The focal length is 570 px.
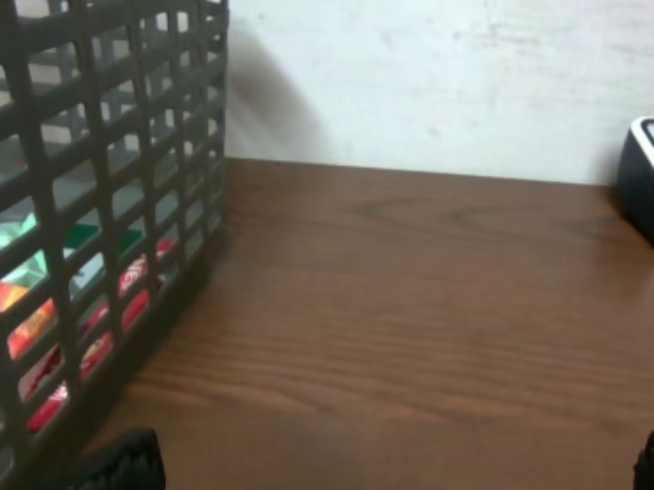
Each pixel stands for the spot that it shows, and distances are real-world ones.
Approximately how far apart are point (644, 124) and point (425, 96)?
206 mm

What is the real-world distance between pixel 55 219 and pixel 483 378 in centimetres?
24.6

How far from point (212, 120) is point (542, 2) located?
321 mm

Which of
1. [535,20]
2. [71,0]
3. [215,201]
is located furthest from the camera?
[535,20]

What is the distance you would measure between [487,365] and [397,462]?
0.096m

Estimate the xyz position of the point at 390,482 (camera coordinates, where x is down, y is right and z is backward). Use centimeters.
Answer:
(11.9, 3.2, -28.3)

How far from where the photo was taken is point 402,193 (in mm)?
566

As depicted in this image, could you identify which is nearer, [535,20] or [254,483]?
[254,483]

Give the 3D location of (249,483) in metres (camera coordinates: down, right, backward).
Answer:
(0.118, -0.037, -0.286)

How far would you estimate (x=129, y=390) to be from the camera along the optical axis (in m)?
0.343

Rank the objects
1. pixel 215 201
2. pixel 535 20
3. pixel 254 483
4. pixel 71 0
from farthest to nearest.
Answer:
pixel 535 20
pixel 215 201
pixel 254 483
pixel 71 0

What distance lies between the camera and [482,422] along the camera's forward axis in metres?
0.314

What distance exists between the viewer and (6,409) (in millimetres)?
248

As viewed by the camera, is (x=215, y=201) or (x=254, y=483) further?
(x=215, y=201)

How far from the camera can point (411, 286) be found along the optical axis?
428mm

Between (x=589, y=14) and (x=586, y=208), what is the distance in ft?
0.590

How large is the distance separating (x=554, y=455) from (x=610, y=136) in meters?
0.383

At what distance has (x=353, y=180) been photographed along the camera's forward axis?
23.20 inches

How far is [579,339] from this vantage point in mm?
372

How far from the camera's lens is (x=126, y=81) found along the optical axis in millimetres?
276

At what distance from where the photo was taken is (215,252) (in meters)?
0.468

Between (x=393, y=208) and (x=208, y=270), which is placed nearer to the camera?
(x=208, y=270)

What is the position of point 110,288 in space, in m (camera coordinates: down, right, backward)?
(0.023, -0.112, -0.314)
